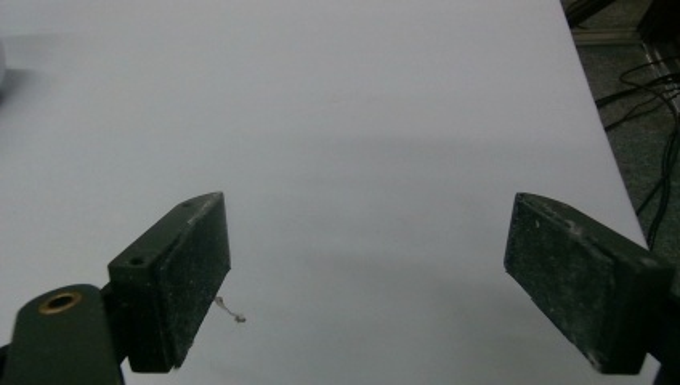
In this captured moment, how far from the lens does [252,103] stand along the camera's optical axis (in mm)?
189

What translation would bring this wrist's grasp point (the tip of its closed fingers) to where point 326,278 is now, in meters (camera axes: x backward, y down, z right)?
(-0.018, 0.026, -0.014)

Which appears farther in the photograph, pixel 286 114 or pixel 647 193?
pixel 647 193

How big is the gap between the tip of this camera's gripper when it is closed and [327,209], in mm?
36

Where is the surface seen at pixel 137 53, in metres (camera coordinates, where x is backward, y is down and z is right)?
(-0.237, -0.095, -0.139)

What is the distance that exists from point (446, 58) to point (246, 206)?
12.8 cm

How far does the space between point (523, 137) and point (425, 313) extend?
8.8 cm

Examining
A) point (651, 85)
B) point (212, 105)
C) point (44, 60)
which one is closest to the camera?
point (212, 105)

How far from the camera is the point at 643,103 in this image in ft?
3.276

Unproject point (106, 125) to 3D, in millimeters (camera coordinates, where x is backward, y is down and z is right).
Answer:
(-200, -38, -134)

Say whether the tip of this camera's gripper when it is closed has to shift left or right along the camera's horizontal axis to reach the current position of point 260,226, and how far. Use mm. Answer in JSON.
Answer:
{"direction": "left", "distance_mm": 42}

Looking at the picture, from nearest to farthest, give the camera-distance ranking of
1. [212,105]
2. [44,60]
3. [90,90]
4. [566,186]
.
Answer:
1. [566,186]
2. [212,105]
3. [90,90]
4. [44,60]

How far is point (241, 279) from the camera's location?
0.442 feet

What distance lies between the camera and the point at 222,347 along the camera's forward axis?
122mm

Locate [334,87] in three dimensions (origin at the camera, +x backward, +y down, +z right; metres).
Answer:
(-0.185, -0.056, -0.003)

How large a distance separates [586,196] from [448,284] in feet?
0.212

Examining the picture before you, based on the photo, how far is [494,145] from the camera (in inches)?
5.92

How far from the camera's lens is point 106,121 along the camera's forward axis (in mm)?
202

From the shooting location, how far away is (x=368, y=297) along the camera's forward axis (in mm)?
124

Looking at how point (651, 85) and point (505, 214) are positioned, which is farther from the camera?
point (651, 85)

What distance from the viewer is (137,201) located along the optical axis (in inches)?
6.50

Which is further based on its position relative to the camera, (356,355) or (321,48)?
(321,48)

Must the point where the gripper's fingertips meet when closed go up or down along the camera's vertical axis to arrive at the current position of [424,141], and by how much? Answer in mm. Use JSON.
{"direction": "up", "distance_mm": 29}

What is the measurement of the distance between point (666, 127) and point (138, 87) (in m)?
1.255

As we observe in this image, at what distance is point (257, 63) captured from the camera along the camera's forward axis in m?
0.208

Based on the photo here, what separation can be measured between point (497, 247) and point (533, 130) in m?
0.059

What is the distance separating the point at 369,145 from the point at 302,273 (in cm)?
6.6
